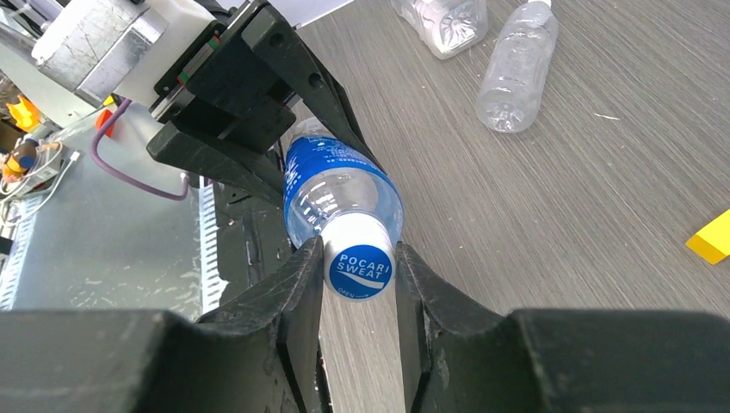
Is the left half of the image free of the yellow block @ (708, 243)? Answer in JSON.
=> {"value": "yes"}
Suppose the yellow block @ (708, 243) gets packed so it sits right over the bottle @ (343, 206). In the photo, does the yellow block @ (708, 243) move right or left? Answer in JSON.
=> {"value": "left"}
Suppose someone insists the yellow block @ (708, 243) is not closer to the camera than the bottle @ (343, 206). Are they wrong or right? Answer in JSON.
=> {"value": "right"}
